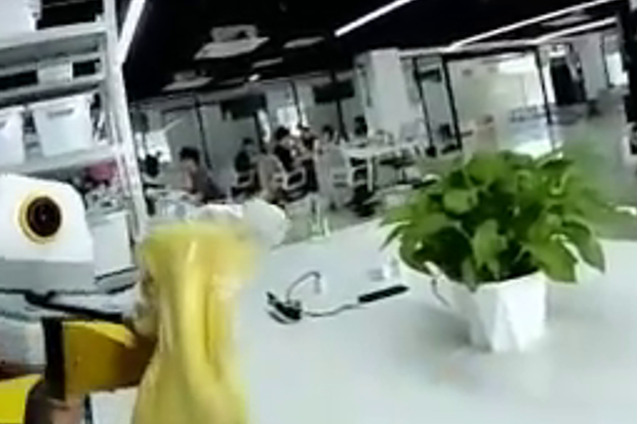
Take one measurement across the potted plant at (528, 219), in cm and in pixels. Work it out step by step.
Physical size ≈ 27.4 cm
Edges: (452, 286), (584, 171)
Size in pixels = √((584 - 452)² + (286 - 171)²) = 175 px
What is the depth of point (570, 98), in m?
5.668
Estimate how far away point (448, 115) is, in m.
5.838
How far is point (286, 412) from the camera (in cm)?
71.8
